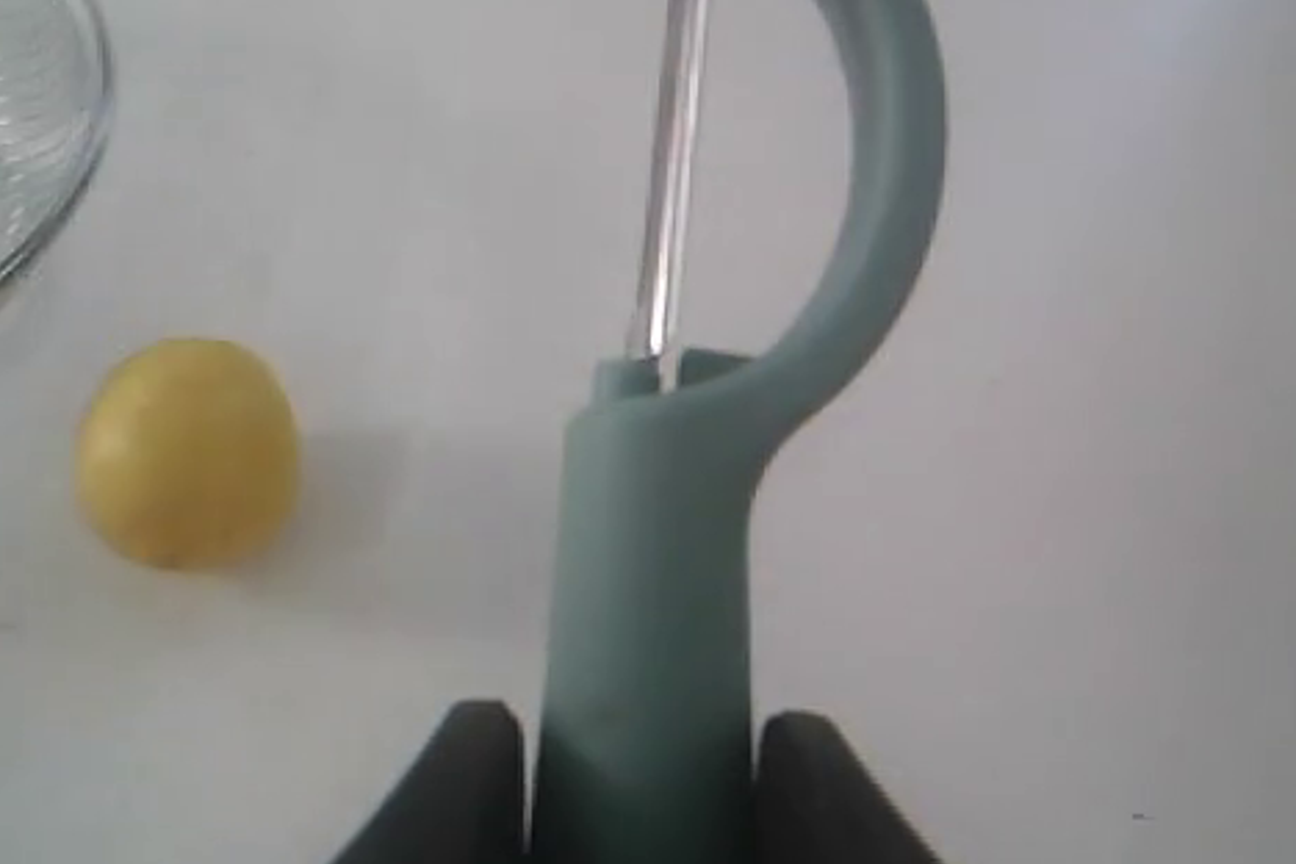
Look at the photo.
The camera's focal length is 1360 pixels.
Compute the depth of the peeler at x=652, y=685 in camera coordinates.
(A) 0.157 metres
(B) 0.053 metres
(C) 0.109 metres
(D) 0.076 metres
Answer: (C) 0.109 metres
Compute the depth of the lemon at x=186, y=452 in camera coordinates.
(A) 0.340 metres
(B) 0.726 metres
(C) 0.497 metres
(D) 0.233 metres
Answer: (A) 0.340 metres
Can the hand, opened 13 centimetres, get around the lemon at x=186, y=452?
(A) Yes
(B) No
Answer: (A) Yes
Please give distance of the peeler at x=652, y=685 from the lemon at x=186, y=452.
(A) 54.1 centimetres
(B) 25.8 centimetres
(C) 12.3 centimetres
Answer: (B) 25.8 centimetres
